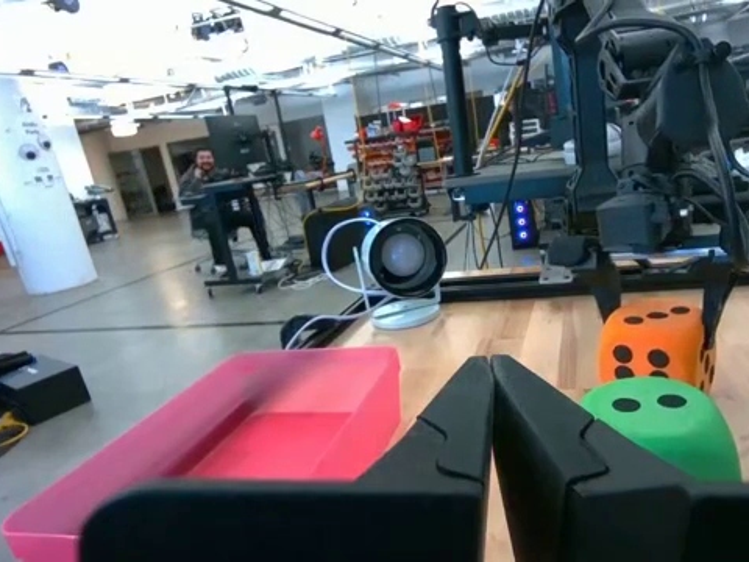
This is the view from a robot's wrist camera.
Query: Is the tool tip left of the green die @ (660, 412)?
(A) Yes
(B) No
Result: A
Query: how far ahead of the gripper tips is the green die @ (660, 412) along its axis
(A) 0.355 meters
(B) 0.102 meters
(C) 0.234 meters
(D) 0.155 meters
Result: D
